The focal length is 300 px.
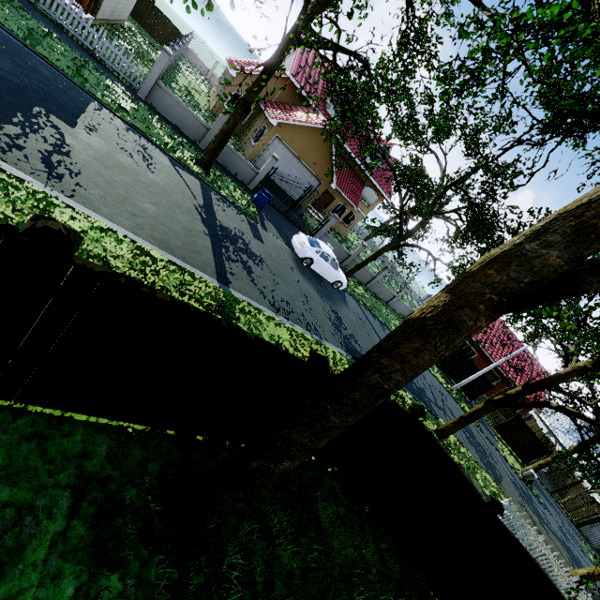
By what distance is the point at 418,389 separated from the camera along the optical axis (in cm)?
1783

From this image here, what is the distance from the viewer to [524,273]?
229 centimetres

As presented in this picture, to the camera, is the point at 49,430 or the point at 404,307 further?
the point at 404,307

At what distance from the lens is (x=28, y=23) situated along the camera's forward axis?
10.7 m

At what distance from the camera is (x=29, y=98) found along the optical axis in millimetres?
8023

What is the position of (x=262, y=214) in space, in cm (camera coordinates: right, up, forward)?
(-214, 484, 1692)

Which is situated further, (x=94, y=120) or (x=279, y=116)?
(x=279, y=116)

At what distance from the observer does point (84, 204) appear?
7035mm

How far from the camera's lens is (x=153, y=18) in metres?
25.8

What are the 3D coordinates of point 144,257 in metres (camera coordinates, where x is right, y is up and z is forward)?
(-3.76, 1.03, 7.28)

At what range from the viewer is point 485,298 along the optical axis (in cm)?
239

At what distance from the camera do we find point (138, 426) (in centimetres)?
455

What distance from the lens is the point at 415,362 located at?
265 cm

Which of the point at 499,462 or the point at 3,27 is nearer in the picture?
the point at 3,27

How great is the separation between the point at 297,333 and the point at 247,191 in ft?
34.6

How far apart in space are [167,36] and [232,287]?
3033 centimetres

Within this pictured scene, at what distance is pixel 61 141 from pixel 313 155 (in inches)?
680

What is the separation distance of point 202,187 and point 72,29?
8362 millimetres

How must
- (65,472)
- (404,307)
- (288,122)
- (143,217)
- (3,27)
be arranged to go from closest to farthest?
(65,472) → (143,217) → (3,27) → (288,122) → (404,307)

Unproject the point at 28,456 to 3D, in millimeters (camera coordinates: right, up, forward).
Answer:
(-3094, -1779, 3420)

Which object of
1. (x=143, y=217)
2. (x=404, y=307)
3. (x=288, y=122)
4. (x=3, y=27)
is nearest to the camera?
(x=143, y=217)

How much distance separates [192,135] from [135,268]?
12353 mm

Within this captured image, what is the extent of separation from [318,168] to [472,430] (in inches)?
870
